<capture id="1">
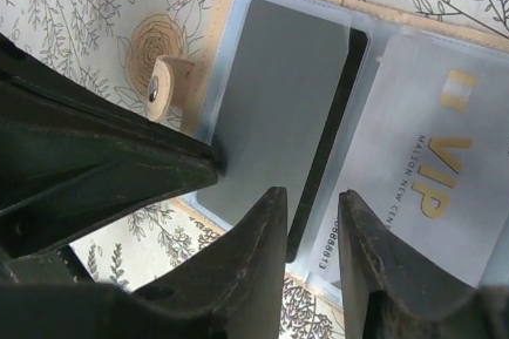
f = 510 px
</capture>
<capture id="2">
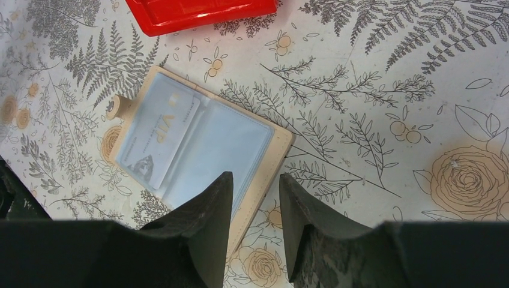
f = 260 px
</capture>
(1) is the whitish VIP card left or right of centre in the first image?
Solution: right
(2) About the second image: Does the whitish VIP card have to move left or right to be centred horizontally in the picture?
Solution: right
